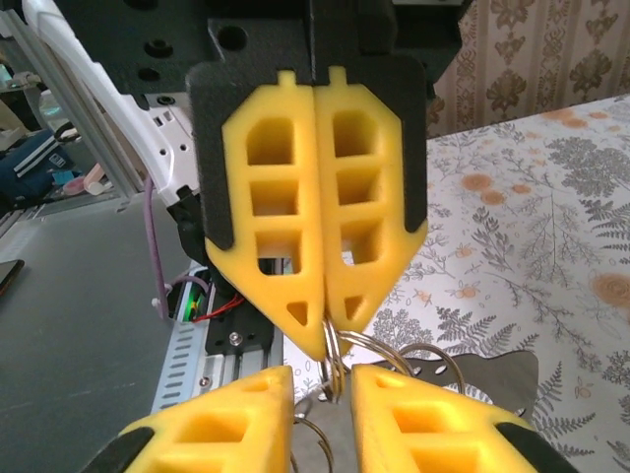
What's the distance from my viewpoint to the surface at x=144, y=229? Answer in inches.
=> 24.3 inches
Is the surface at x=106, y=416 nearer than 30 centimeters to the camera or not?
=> no
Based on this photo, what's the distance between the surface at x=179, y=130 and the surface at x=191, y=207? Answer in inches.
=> 2.8 inches
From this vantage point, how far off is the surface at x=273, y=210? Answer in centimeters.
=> 9.3 centimeters
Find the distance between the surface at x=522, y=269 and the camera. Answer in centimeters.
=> 39.3 centimeters
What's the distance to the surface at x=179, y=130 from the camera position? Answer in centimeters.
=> 35.4 centimeters
